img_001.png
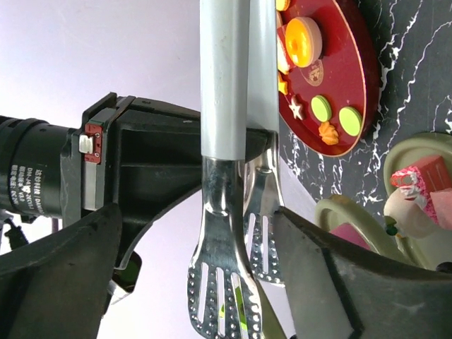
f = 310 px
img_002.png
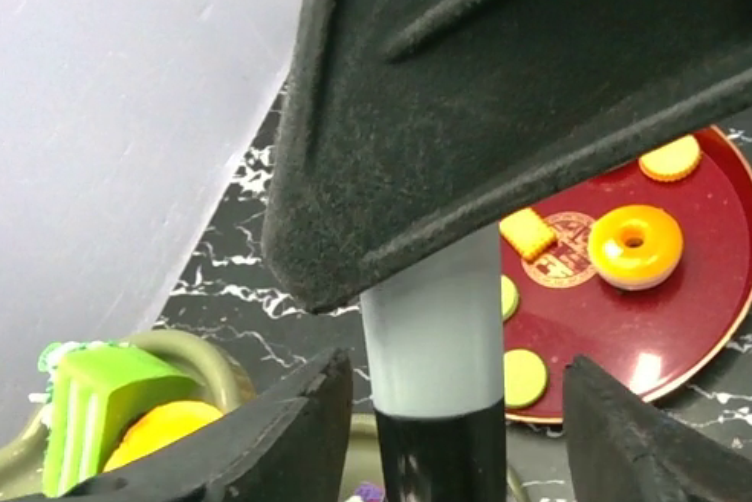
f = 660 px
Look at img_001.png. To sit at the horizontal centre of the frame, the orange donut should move left.
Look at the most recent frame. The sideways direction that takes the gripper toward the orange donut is right.
